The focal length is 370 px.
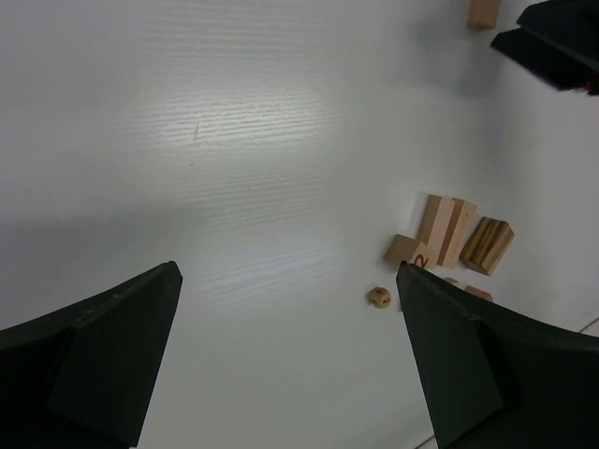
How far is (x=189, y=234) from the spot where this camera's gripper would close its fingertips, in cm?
12.5

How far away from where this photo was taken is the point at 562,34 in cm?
25.4

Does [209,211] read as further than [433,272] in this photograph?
No

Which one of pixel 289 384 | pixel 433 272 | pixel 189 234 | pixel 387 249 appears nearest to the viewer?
pixel 189 234

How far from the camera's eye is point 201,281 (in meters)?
0.26

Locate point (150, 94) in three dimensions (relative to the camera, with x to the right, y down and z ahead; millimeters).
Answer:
(-92, -79, 219)

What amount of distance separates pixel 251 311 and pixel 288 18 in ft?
0.72

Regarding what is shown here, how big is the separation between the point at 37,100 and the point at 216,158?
0.10m

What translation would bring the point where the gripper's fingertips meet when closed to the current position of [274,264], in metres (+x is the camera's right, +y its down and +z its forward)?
(-0.016, 0.013, 0.144)

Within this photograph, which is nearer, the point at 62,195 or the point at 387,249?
the point at 62,195

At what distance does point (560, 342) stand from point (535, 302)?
0.60 metres

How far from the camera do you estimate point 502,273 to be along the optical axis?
0.49 meters

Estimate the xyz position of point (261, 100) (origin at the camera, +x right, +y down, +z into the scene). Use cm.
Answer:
(-2.9, -8.7, 25.6)

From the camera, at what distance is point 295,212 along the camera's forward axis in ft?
0.96

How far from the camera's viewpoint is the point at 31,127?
0.633 ft

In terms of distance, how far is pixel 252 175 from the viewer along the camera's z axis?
0.872 ft

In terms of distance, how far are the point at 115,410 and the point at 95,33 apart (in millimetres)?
194

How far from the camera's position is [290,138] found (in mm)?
275

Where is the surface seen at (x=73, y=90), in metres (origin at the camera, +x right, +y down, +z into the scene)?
(-0.126, -0.074, 0.199)

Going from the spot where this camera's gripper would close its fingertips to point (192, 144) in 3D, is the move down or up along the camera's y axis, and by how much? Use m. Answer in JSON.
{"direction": "up", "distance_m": 0.071}

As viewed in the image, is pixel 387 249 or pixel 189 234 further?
pixel 387 249

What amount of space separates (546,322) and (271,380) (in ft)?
1.67

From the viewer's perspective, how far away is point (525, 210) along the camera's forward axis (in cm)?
48.1

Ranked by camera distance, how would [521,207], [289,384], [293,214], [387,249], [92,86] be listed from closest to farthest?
[92,86]
[293,214]
[289,384]
[387,249]
[521,207]

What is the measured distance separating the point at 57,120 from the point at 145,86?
0.167 ft

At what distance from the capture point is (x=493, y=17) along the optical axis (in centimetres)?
34.6

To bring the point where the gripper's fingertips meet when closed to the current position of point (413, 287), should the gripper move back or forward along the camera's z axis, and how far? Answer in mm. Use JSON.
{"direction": "back", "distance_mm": 20}
